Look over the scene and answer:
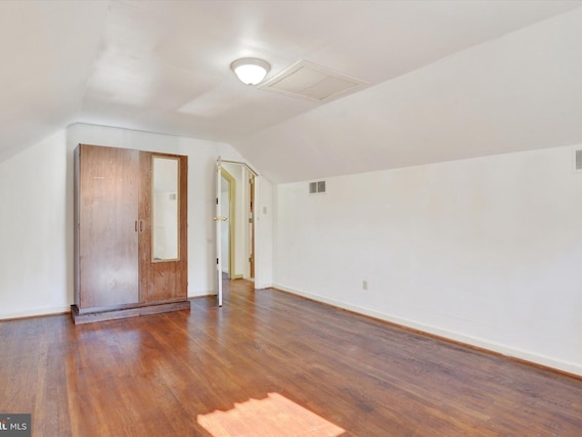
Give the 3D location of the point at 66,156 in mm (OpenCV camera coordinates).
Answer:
(-2935, -818, 4418)

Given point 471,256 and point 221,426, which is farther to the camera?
point 471,256

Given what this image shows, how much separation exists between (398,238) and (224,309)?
250 centimetres

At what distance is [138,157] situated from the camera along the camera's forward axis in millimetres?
4382

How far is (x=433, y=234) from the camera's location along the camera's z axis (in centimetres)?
372

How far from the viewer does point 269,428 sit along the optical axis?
6.69 ft

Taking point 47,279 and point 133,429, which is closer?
point 133,429

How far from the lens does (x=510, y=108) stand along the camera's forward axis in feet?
8.98

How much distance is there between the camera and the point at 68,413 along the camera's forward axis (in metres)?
2.16

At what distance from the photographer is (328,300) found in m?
4.98

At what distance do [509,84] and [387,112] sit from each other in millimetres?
1071

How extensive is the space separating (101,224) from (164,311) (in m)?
1.37

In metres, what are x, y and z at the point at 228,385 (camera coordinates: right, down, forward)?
(-0.47, 1.26, 2.56)

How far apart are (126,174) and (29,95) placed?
188cm

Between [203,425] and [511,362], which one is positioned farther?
[511,362]

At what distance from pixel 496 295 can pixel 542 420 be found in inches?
48.5

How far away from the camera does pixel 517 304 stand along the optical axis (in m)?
3.06

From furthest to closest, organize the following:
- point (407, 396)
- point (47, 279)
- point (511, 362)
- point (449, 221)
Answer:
point (47, 279) > point (449, 221) > point (511, 362) > point (407, 396)

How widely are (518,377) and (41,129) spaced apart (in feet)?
16.8

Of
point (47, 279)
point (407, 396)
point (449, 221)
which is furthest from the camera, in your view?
point (47, 279)

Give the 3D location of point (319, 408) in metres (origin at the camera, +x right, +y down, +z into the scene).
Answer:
(0.19, 1.26, 2.25)

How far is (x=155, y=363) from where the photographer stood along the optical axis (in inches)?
115

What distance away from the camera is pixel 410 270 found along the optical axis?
394 centimetres
